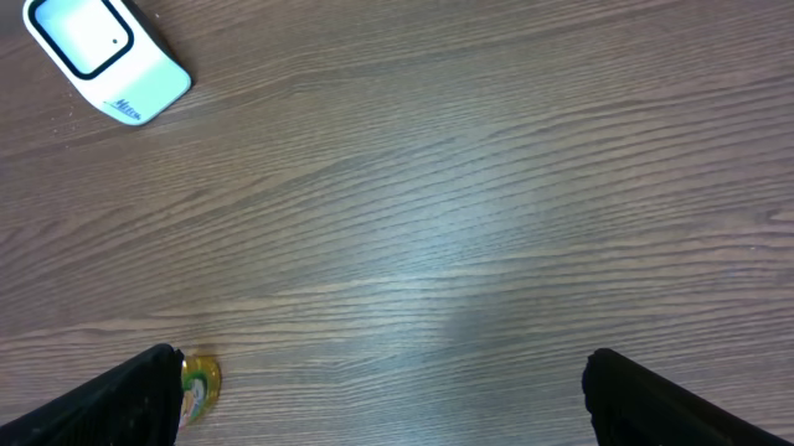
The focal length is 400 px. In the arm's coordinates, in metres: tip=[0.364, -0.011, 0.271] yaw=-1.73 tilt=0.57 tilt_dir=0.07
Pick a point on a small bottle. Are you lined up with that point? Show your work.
Small bottle: pixel (200, 366)
Going straight down, the gripper lands at: (438, 295)
Offset right in the image: about -0.224 m
Offset up in the image: about -0.069 m
Image right, in the arm's axes = (cos(yaw), sin(yaw)) = (cos(-1.73), sin(-1.73)) = (-0.159, -0.987)
Image up, in the arm's axes = (-sin(yaw), cos(yaw)) = (0.987, -0.159)
Move = offset right * image right + offset up * image up = -0.224 * (-0.159, -0.987) + (-0.069) * (0.987, -0.159) = (-0.032, 0.232) m
New position = tip + move = (0.364, -0.011) + (-0.032, 0.232) = (0.332, 0.221) m
Distance to move = sqrt((-0.032)^2 + 0.232^2) = 0.234 m
Lined up (within 0.02 m)? 0.234 >= 0.02, so no
